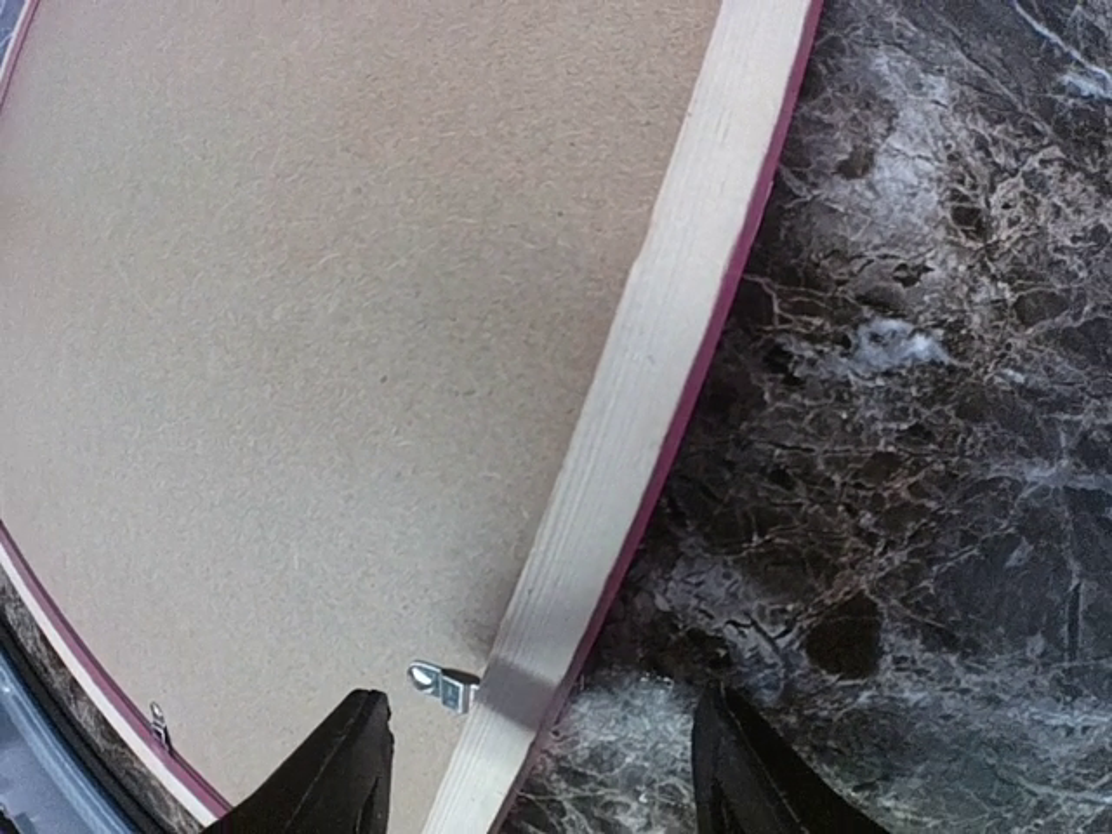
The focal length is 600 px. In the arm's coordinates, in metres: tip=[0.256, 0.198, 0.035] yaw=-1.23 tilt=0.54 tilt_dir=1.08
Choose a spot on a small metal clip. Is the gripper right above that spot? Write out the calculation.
Small metal clip: pixel (454, 687)
Where the gripper would land: (569, 685)
Error right in the picture ≈ -0.028 m
Error up in the picture ≈ -0.008 m
Picture right, in the arm's axes = (cos(yaw), sin(yaw)) = (cos(-1.23), sin(-1.23)) = (0.334, -0.942)
Picture up, in the arm's axes = (-sin(yaw), cos(yaw)) = (0.942, 0.334)
Move = error right * picture right + error up * picture up = -0.028 * (0.334, -0.942) + (-0.008) * (0.942, 0.334) = (-0.017, 0.024) m
Goal = tip + move = (0.256, 0.198) + (-0.017, 0.024) = (0.239, 0.222) m
Length of the move = sqrt((-0.017)^2 + 0.024^2) = 0.029 m
Lined up (within 0.02 m)? 0.029 >= 0.02, so no
